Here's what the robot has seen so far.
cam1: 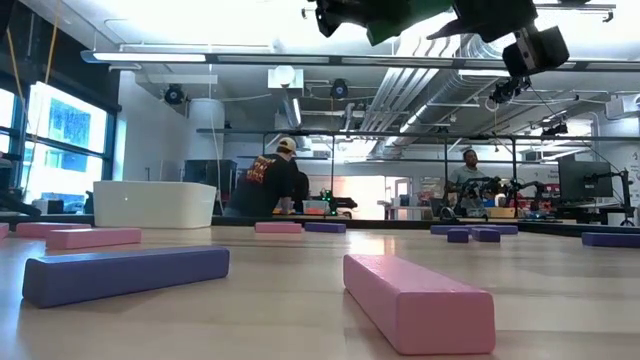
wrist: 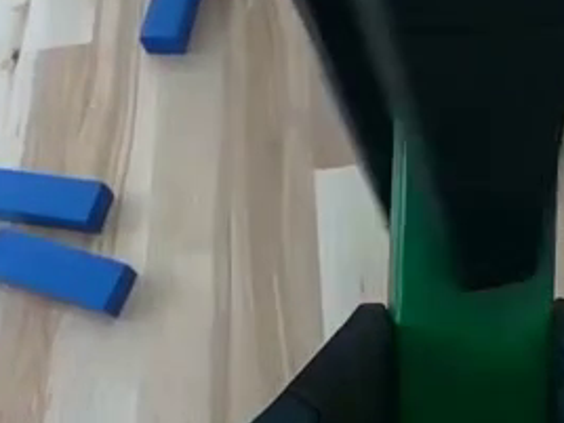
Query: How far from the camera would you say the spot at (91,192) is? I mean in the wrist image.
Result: Approximately 371 millimeters.
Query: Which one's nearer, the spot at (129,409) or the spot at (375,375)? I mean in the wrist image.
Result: I'd say the spot at (375,375).
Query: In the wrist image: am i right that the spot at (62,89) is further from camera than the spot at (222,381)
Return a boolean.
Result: True
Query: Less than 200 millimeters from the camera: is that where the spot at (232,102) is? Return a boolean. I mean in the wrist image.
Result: False
